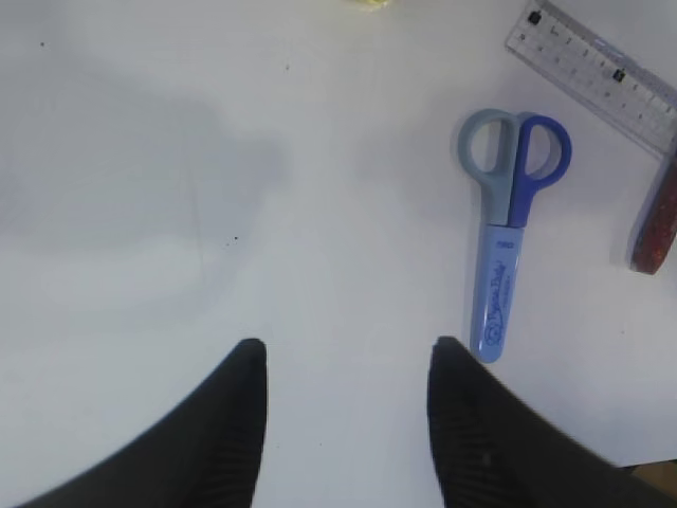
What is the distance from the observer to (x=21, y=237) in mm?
226

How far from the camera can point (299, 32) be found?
236 mm

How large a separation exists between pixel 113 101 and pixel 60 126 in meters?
0.025

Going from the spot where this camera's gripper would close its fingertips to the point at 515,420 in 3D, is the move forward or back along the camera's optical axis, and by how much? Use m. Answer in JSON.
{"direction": "back", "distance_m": 0.037}

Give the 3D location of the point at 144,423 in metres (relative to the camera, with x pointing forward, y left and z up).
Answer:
(0.242, 0.090, -0.086)

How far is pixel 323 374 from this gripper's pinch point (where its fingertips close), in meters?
0.137

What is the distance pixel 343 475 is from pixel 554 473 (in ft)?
0.692

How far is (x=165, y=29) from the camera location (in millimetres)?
227

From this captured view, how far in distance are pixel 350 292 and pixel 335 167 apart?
6.0 cm

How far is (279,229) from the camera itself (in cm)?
24.3

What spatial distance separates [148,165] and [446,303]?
6.09 inches

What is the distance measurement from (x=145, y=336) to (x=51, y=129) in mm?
98

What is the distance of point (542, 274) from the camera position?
26.5 centimetres

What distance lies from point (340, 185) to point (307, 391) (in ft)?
0.329

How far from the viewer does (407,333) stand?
258 millimetres

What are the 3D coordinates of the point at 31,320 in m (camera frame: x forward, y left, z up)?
(0.230, 0.135, -0.036)

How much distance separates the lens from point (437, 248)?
25.6cm

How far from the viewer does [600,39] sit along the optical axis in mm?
256

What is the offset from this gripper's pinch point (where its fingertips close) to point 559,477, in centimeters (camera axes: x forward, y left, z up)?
(-5.3, -2.6, 0.1)

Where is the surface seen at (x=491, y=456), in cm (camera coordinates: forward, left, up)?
(7.9, -2.3, -3.3)

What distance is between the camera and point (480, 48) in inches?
9.80

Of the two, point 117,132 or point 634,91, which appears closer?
point 117,132

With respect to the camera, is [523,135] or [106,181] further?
[523,135]

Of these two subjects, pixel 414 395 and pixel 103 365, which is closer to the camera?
pixel 103 365

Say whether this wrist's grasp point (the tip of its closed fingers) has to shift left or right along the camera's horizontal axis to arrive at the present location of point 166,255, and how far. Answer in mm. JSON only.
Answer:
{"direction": "left", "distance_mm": 80}
